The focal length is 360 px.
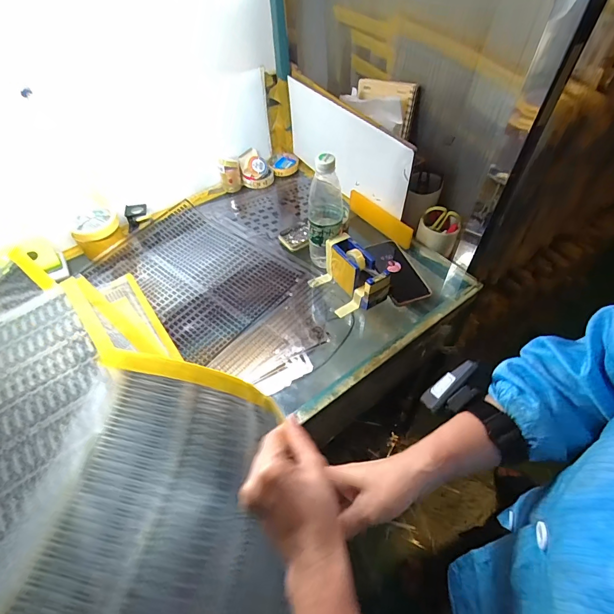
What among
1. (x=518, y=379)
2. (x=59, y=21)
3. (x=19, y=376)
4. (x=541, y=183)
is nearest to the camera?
(x=518, y=379)

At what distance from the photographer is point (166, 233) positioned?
2.721ft

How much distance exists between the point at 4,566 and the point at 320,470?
0.405 m

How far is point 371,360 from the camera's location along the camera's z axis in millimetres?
598

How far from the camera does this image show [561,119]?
515mm

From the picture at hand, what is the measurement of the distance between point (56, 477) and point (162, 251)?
478 millimetres

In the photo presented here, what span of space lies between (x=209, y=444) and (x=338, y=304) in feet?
1.128

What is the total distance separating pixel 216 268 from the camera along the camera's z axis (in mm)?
749

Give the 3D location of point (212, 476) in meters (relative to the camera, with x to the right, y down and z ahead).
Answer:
(-0.121, 0.217, 0.456)

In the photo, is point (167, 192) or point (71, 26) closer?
point (71, 26)

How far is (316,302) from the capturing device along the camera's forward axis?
699mm

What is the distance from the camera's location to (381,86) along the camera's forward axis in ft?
2.666

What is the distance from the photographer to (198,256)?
0.776 metres

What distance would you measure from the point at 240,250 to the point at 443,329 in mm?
450

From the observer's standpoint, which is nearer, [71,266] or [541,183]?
[541,183]

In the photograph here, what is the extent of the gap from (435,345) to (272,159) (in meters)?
0.675

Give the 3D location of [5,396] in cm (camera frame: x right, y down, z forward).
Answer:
(-46.4, 13.8, 55.0)

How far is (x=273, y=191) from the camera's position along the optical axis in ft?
3.070

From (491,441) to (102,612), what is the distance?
44.3cm

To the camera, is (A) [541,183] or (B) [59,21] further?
(B) [59,21]

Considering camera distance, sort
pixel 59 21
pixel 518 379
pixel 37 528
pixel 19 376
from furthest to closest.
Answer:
1. pixel 59 21
2. pixel 19 376
3. pixel 37 528
4. pixel 518 379

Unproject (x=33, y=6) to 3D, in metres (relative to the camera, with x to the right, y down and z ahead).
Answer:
(-0.586, -0.645, 0.766)

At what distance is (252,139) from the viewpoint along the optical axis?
1005 mm
